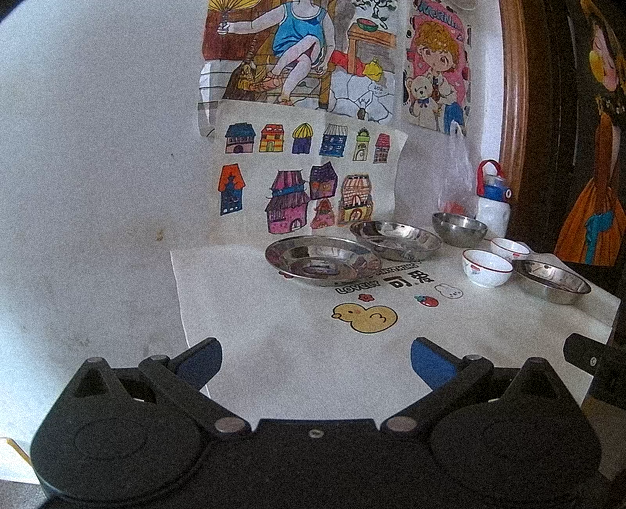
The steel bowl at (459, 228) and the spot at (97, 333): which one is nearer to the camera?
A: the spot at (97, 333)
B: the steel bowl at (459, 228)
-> A
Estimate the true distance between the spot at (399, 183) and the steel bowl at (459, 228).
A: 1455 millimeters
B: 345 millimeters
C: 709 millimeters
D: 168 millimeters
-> D
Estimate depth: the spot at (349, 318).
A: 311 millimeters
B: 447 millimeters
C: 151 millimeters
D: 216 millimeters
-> A
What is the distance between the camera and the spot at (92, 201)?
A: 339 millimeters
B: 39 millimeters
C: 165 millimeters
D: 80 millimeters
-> A
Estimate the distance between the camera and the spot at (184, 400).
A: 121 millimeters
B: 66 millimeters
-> B
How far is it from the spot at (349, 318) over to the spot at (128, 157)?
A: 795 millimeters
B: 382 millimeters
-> B
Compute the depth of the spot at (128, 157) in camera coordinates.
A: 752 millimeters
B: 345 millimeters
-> B
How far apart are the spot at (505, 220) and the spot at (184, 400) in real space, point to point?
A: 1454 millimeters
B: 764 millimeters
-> B
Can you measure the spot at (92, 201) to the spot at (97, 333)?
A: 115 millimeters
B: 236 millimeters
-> B
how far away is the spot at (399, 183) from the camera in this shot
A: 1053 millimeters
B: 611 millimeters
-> B
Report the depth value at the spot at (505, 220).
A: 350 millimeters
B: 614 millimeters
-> B
